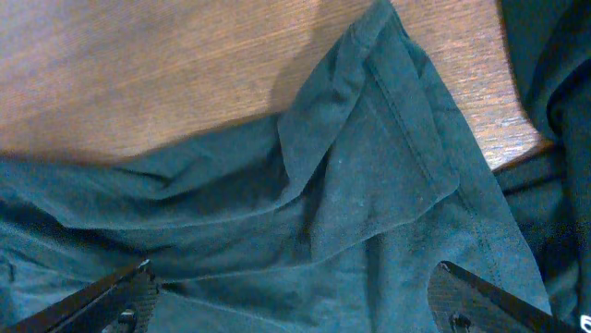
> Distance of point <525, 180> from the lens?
That's 18.3 centimeters.
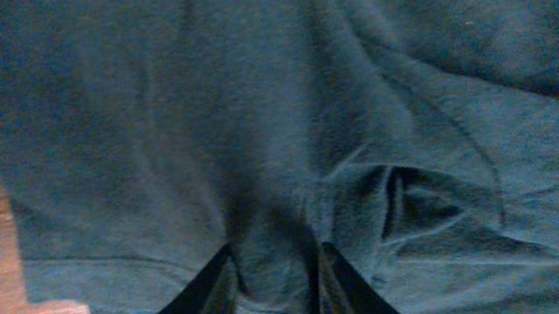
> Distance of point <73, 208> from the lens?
That's 11.4 centimeters.
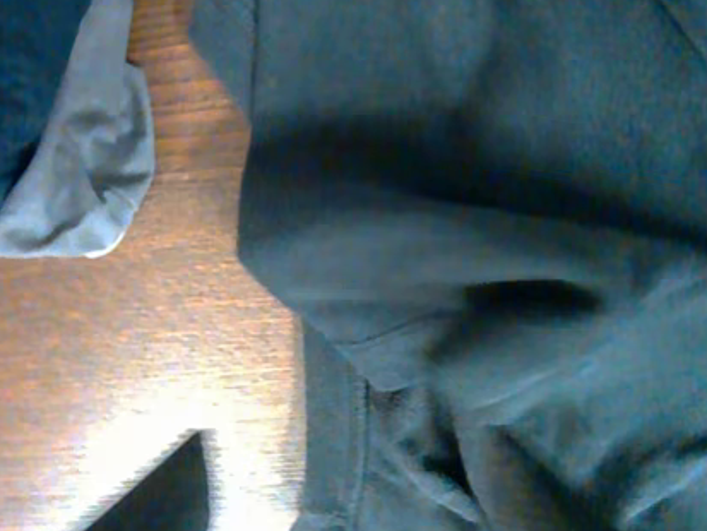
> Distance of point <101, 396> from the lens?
That's 23.1 centimeters.
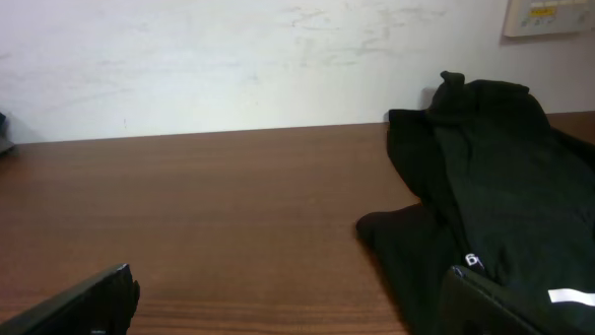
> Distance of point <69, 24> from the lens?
That's 53.7 centimeters.
